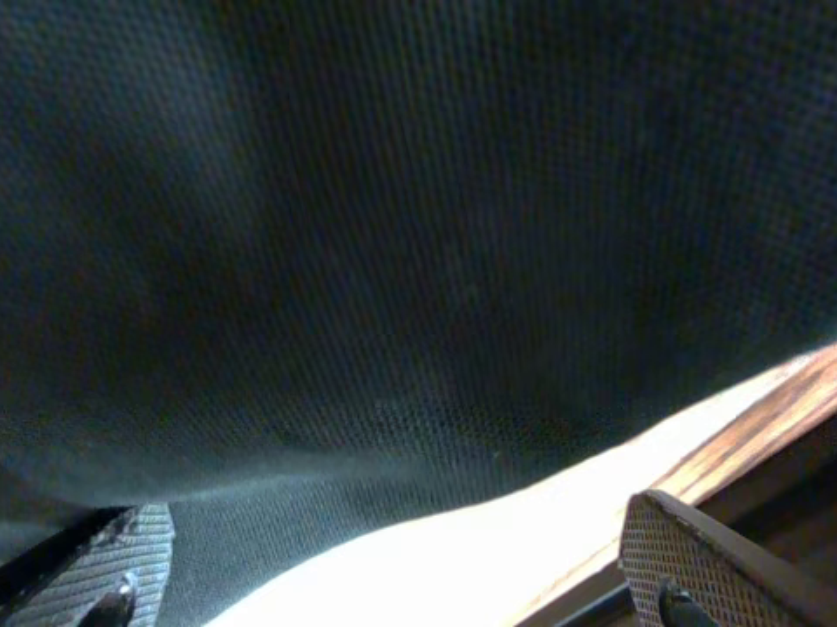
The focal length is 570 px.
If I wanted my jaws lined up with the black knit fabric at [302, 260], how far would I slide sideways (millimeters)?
10 mm left
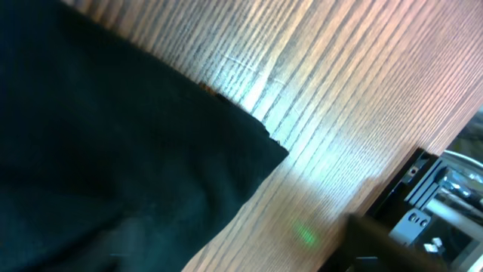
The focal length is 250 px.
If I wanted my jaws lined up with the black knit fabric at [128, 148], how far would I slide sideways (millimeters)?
48 mm left
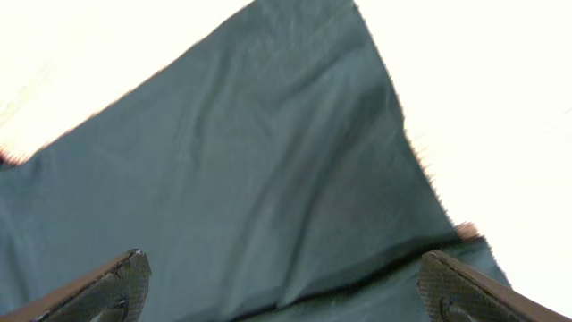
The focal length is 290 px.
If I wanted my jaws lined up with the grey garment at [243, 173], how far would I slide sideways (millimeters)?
36 mm left
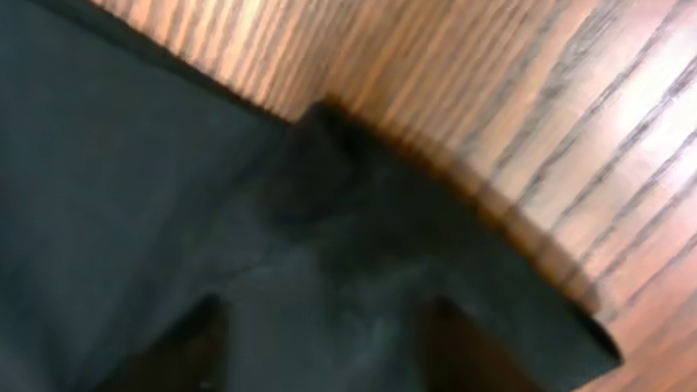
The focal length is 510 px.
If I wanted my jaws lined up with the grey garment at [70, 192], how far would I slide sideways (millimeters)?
76 mm left
